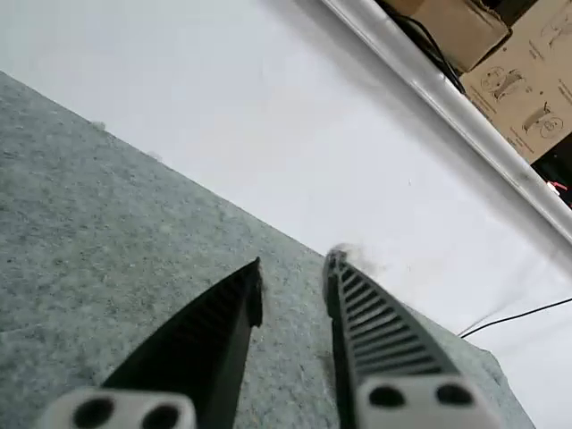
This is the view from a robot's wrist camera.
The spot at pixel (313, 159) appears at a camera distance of 19.0in.
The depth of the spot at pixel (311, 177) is 19.5in.
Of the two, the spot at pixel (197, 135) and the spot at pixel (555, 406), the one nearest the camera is the spot at pixel (197, 135).
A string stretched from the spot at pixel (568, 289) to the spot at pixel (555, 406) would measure 15.1in.
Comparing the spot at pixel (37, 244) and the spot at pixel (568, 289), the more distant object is the spot at pixel (568, 289).
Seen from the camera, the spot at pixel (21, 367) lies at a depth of 7.8in.
